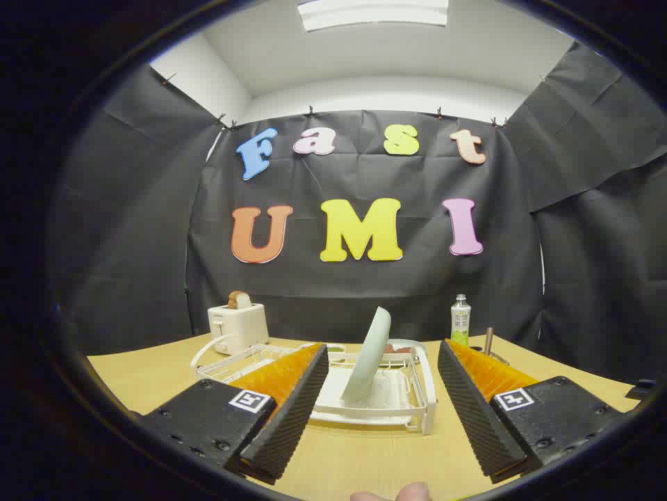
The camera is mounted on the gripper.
> The small bottle at (460,319): less than 85 cm from camera? True or false?
true
> Camera-wise, the surface at (212,267) or the white toaster at (238,326), which is closer? Answer in a sentence.
I'd say the white toaster at (238,326).
> When you look at this photo, can you tell me which of the two, the surface at (310,288) or the surface at (468,102), is positioned farther away from the camera that took it? Answer in a sentence.
That's the surface at (468,102).
